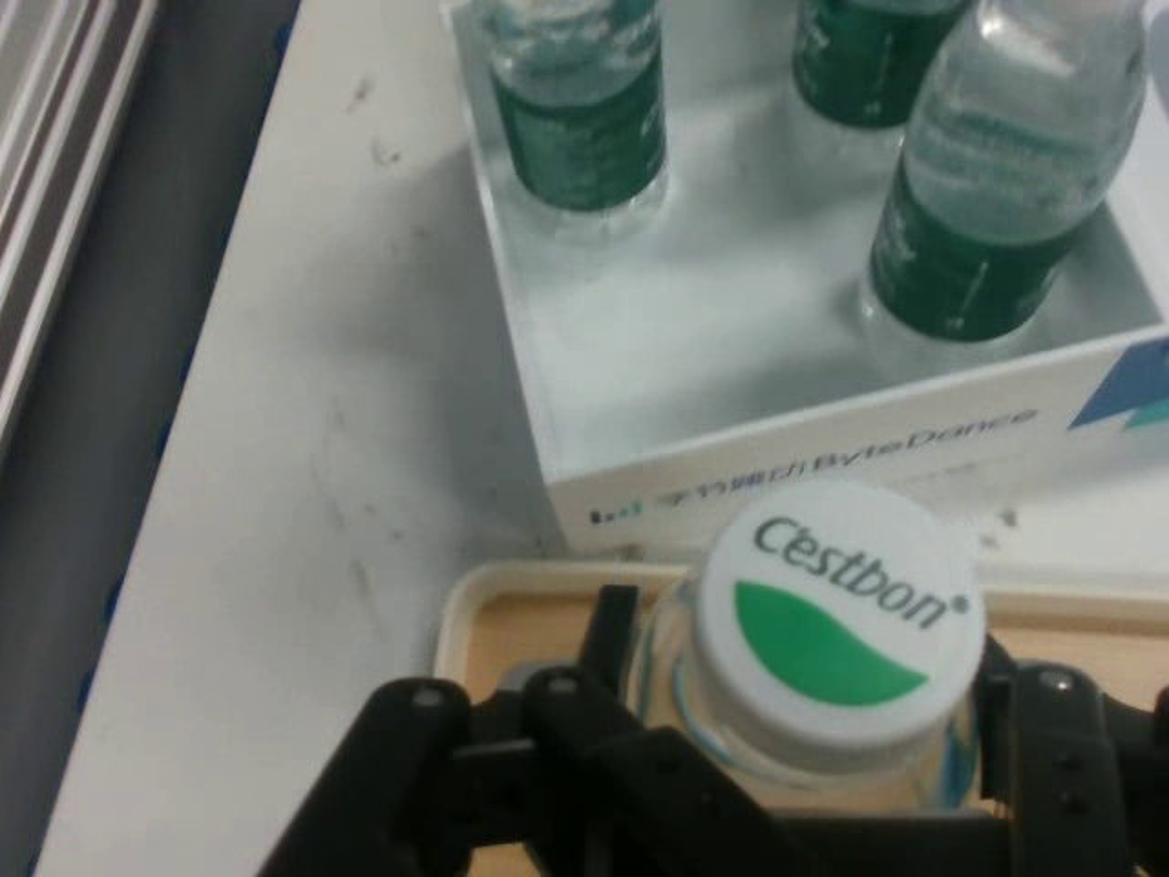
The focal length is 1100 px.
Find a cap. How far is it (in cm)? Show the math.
Location: (842, 616)
Edges: (821, 771), (857, 483)
Size in pixels = sqrt((857 - 821)**2 + (771 - 483)**2) = 290 px
Real size ~ 3.9 cm
Depth = focal length * real size / size in pixels = 1100 * 3.9 / 290 = 14.8 cm
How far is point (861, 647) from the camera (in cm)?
13.4
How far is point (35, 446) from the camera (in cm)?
58.3
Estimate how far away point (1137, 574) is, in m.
0.382
